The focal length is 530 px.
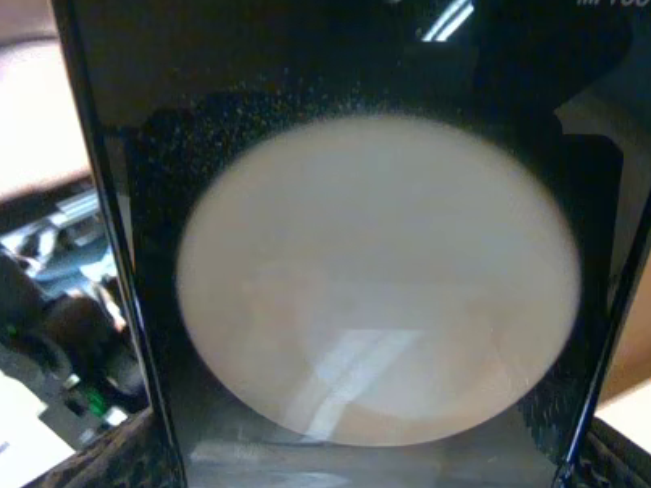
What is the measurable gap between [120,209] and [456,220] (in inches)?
1.77

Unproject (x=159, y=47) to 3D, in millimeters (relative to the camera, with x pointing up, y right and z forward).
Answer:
(23, -19, 64)

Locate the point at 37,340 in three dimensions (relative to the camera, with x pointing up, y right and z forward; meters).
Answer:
(-0.080, -0.237, 0.456)

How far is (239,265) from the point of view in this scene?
76 mm

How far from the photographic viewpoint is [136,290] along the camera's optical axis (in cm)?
7.8

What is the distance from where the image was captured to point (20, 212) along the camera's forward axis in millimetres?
507

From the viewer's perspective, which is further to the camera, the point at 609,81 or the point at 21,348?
the point at 21,348

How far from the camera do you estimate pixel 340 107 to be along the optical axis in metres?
0.07

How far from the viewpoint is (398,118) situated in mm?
65

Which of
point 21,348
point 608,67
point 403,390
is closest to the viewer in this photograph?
point 608,67

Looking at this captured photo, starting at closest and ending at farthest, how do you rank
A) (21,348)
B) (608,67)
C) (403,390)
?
(608,67) < (403,390) < (21,348)

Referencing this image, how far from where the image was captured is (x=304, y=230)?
73mm

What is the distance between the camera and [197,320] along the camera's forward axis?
8.0cm

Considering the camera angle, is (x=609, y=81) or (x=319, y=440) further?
(x=319, y=440)

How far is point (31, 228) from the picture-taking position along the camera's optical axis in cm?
51.4

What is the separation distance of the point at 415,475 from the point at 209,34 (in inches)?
3.06

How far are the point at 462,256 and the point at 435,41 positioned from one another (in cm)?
2.9

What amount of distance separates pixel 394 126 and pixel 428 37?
1.1 cm

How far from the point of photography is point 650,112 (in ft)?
0.20

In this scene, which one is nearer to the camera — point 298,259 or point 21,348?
point 298,259

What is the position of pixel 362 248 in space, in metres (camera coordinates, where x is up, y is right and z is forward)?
(-0.001, 0.005, 0.073)

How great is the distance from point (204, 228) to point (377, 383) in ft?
0.12
